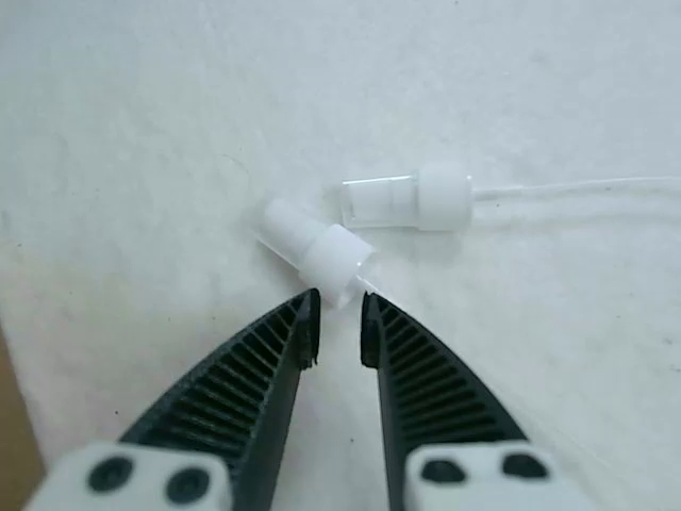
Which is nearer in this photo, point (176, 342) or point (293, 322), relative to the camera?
point (293, 322)

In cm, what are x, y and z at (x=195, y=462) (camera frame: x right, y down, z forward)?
(-2.4, 3.1, 7.3)

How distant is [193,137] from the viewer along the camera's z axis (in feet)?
0.639

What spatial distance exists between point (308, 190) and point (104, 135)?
0.301ft

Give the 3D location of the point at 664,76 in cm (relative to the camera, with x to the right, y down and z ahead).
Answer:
(11.6, -6.7, 17.7)

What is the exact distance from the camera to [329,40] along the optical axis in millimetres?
200

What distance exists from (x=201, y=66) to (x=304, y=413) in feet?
0.486

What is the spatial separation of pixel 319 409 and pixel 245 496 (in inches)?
3.19

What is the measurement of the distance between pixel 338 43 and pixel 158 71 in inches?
3.10

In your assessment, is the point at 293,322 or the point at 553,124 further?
the point at 553,124

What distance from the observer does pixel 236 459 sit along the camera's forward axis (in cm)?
8.0

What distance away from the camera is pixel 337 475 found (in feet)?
0.498

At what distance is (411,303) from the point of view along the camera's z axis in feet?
0.538

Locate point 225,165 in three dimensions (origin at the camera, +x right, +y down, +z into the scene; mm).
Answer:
(-49, -36, 189)

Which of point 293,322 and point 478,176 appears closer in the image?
point 293,322

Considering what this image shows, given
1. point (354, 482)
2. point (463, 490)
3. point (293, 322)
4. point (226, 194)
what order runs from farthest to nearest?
point (226, 194) > point (354, 482) > point (293, 322) > point (463, 490)

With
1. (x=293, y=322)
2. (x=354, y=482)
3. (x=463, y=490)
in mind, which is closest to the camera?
(x=463, y=490)

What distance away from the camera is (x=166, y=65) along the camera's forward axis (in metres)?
0.207

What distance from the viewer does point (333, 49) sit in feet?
0.651

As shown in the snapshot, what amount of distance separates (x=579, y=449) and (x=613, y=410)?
16mm

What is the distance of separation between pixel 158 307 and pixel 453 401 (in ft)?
0.401

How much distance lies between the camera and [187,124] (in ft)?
0.647

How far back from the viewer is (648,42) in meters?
0.182
